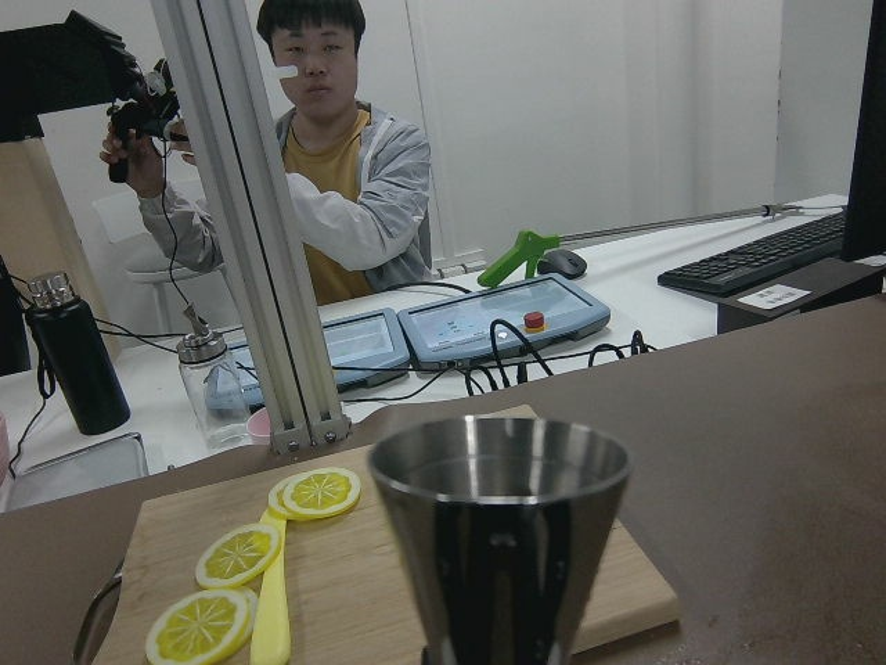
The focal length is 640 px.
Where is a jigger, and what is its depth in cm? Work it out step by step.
Location: (503, 504)
Edges: (398, 541), (605, 541)
Apparent span = 605 - 398 = 207 px
Physical span ≈ 4.3 cm
Distance from the camera = focal length · physical span / apparent span = 640 · 4.3 / 207 = 13.3 cm
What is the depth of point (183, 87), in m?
0.457
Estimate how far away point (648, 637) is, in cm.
35.0
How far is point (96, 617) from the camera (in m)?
0.423
